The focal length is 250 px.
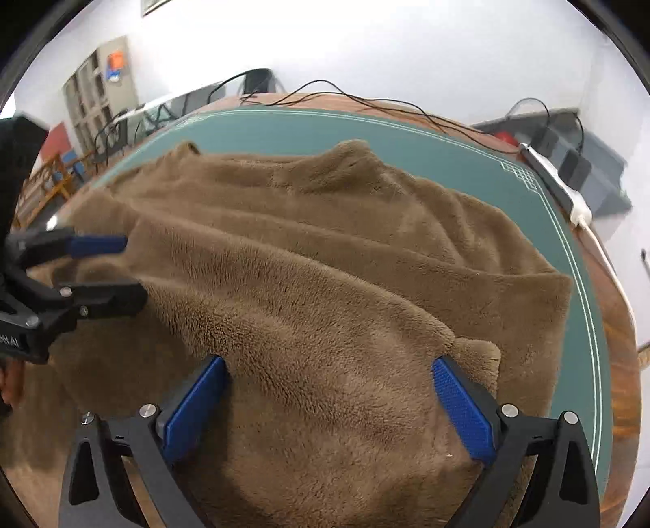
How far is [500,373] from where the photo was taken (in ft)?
0.363

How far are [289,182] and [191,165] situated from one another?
5.35 inches

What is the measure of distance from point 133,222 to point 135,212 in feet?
0.037

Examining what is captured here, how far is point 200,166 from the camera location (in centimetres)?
23.0

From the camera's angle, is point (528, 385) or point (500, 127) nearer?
point (528, 385)

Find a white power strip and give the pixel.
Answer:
(569, 199)

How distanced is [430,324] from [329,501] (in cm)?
9.4

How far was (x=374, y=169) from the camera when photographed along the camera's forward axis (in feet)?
0.665

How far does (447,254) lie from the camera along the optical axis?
0.528 feet

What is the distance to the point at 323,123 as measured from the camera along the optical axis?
0.390 metres

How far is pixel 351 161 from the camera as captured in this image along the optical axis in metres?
0.200

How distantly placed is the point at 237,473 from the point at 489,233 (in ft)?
0.768

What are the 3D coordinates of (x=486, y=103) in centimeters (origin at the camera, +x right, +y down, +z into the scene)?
(107.4, -125.3, 111.1)

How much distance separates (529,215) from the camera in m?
0.259

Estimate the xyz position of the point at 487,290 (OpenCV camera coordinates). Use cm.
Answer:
(10.3, 0.2, 14.0)

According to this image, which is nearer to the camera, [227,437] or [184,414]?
[184,414]

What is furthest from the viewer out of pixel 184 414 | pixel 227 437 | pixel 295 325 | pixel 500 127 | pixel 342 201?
pixel 500 127

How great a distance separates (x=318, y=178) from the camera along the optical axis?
203 mm
